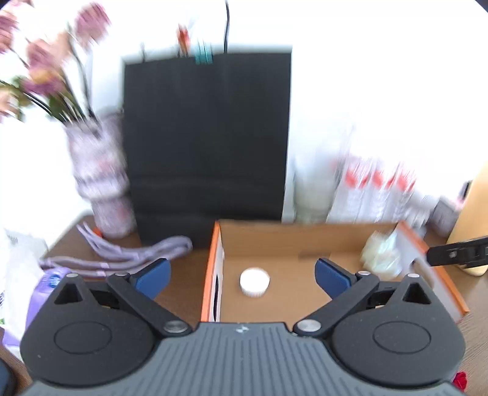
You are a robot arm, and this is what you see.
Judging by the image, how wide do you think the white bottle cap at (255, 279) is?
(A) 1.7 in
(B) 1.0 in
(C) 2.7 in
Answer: A
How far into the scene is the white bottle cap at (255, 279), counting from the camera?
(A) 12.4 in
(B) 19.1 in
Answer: A
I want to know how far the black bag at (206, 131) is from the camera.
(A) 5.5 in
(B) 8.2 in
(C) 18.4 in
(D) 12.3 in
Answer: D
